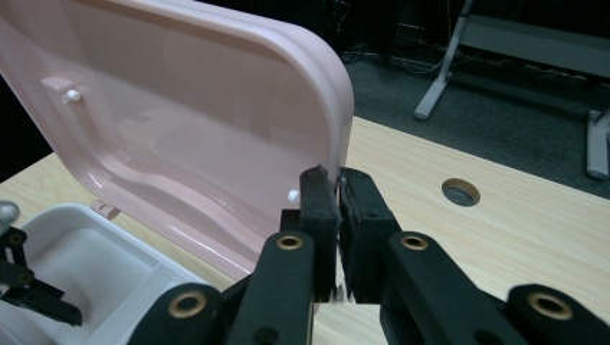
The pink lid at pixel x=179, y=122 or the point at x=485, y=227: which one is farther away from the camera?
Farther: the point at x=485, y=227
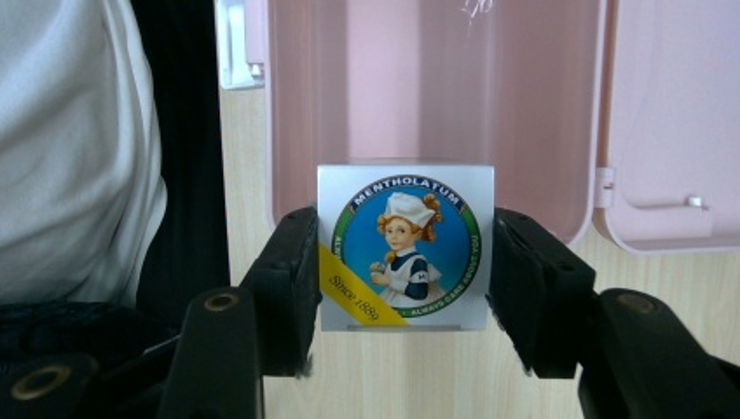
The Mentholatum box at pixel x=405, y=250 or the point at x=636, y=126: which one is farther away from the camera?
Farther: the point at x=636, y=126
